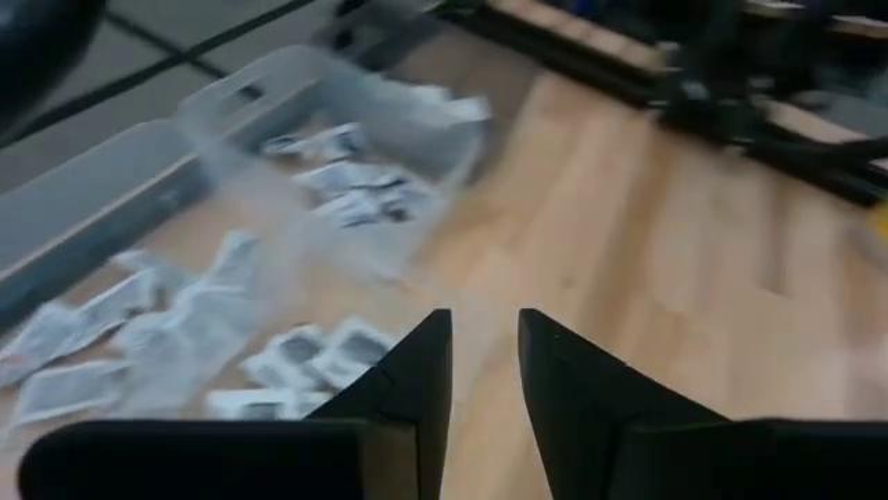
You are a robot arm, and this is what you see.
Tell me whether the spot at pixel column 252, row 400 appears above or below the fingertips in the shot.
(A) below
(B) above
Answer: (A) below
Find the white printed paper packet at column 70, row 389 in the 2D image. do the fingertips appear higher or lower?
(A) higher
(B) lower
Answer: (A) higher
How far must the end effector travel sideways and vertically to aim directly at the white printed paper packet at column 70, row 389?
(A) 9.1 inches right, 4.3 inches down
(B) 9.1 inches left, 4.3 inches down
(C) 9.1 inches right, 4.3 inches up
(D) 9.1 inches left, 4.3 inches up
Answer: (B) 9.1 inches left, 4.3 inches down
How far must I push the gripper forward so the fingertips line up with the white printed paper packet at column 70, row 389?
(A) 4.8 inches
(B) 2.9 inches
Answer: (A) 4.8 inches
